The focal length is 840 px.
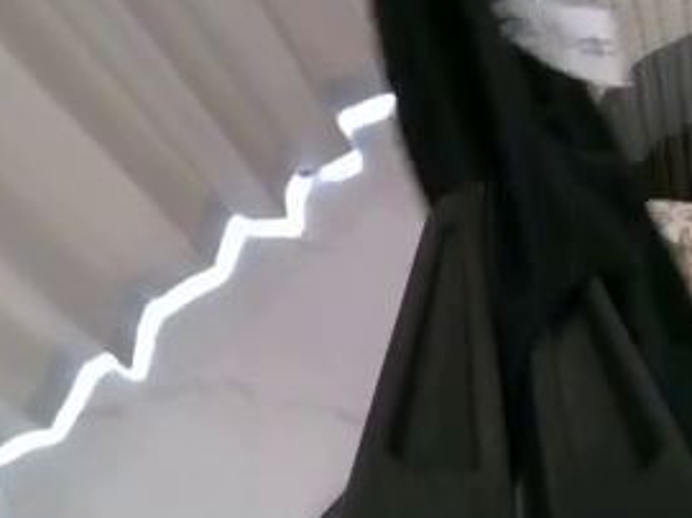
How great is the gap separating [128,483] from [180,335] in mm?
284

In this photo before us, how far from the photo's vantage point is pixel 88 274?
144.3cm

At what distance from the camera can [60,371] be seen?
1.491 m

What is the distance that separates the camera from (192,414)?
4.889 feet

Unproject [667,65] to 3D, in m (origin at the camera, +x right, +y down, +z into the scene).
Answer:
(0.456, -0.275, 1.134)

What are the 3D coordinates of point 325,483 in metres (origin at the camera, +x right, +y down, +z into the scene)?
(-0.029, 0.347, 1.308)

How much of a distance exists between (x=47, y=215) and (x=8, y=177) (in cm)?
9.0

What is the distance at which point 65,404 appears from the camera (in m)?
1.523

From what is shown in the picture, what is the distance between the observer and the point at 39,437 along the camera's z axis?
4.968 ft

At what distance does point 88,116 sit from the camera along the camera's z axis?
51.99 inches

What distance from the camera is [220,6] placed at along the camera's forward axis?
4.510 ft

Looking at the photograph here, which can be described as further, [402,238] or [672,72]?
[402,238]

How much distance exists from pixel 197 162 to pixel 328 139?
0.272 meters

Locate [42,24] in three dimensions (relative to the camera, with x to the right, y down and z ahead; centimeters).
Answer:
(-43.3, -33.9, 122.3)

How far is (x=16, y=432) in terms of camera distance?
148.6 cm

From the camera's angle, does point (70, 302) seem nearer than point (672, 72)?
No

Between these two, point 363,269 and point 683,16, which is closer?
point 683,16

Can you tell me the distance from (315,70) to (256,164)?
0.680ft

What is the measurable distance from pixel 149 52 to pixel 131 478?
713mm

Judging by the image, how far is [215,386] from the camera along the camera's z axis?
4.938 ft

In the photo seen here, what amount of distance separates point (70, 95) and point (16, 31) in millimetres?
123
